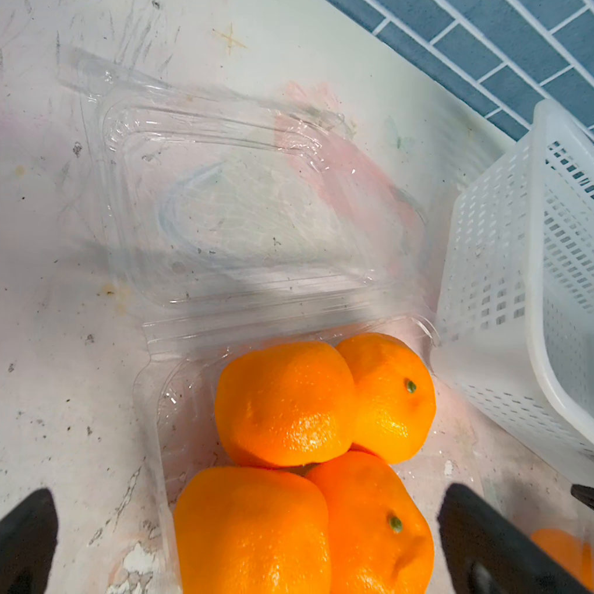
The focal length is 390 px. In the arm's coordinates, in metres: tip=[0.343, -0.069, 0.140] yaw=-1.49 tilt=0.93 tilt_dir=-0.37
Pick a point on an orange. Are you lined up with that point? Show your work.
Orange: at (251, 515)
Where the gripper would land, going straight down: (118, 451)
Error right in the image ≈ 0.039 m
Error up in the image ≈ -0.019 m
Image right, in the arm's axes = (cos(yaw), sin(yaw)) = (cos(-1.49), sin(-1.49)) = (0.081, -0.997)
Image up, in the arm's axes = (-sin(yaw), cos(yaw)) = (0.997, 0.081)
Move = error right × image right + error up × image up = 0.039 × (0.081, -0.997) + (-0.019) × (0.997, 0.081) = (-0.016, -0.040) m
New position = tip + move = (0.343, -0.069) + (-0.016, -0.040) = (0.327, -0.109) m
Length of the move = √((-0.016)² + (-0.040)²) = 0.043 m
Lined up (within 0.02 m)? 0.043 ≥ 0.02, so no
